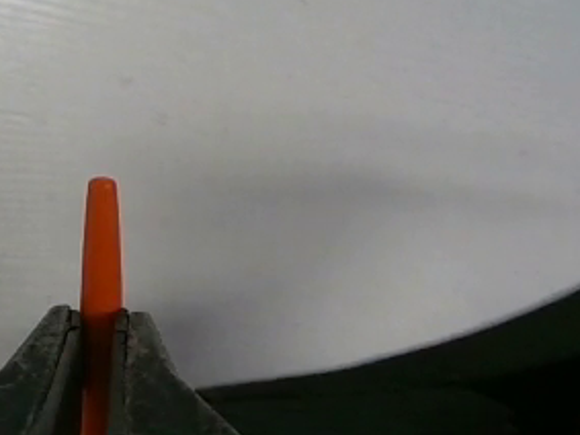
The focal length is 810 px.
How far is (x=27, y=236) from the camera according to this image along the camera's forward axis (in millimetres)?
248

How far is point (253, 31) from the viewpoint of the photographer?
27.6 cm

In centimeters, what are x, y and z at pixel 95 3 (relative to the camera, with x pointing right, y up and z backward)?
(-6.0, 6.6, -24.3)

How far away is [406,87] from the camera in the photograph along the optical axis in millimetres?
318

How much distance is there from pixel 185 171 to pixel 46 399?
184 millimetres

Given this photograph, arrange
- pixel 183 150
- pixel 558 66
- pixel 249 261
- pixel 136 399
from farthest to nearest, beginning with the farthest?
pixel 558 66 > pixel 249 261 > pixel 183 150 > pixel 136 399

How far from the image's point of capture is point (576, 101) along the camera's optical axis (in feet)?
1.214

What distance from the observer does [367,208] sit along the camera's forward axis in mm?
322

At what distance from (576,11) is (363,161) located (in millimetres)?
116

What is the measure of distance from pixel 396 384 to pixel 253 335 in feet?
0.456

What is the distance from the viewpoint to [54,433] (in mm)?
86

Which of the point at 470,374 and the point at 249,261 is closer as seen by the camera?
the point at 470,374

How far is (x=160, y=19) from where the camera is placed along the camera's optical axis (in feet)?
0.842

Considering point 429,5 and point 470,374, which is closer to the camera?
point 470,374

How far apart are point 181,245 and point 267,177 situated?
0.040 m

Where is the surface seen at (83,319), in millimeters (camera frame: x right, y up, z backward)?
(-35, -17, -133)

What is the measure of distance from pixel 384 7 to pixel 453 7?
33 millimetres

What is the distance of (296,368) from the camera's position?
0.321 metres

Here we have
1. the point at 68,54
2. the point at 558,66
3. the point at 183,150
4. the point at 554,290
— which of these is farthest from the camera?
the point at 554,290

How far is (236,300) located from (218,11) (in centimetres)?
10.3

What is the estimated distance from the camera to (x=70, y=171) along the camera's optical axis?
9.88 inches

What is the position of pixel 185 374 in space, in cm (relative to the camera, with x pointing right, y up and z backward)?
(-3.8, -5.8, -29.4)

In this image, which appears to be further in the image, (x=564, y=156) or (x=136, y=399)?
(x=564, y=156)
